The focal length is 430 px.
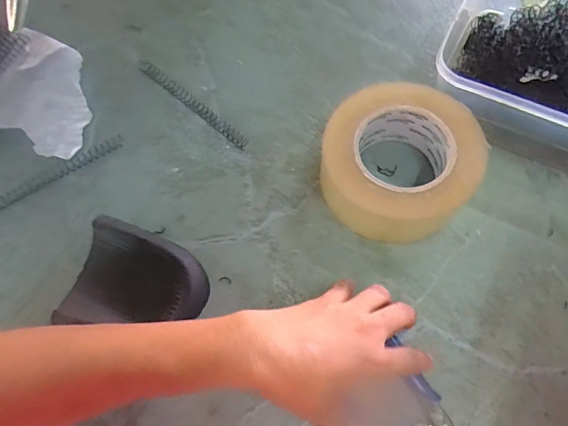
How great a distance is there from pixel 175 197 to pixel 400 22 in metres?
0.312

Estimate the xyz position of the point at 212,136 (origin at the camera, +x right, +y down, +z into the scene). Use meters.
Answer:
(-0.071, -0.076, 0.426)

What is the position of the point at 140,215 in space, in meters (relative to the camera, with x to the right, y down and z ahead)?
(-0.134, 0.002, 0.398)

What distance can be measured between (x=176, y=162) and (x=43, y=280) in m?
0.159

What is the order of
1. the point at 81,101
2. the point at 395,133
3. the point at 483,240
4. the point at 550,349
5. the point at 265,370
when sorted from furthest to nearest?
1. the point at 81,101
2. the point at 395,133
3. the point at 483,240
4. the point at 550,349
5. the point at 265,370

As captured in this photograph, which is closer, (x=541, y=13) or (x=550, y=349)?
(x=550, y=349)

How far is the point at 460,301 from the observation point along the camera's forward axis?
0.348 metres

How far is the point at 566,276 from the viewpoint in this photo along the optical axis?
1.158 feet

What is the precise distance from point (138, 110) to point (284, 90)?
6.01 inches

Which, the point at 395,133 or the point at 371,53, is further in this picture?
the point at 371,53

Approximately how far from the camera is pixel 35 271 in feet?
1.272

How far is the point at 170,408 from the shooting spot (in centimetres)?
33.0

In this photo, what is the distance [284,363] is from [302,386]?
0.018m

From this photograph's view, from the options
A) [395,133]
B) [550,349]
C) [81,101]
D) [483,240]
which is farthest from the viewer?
[81,101]

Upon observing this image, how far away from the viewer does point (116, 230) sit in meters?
0.362

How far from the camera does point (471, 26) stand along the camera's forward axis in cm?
44.6

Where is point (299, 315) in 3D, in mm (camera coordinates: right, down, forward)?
(9, 64, 268)

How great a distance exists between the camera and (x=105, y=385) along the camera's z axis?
0.235 meters

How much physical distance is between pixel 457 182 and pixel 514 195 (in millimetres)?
82

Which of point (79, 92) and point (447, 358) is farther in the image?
point (79, 92)

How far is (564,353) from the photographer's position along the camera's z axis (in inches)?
12.90

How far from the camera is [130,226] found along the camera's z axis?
1.257 ft

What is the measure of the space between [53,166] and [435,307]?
38.1 centimetres
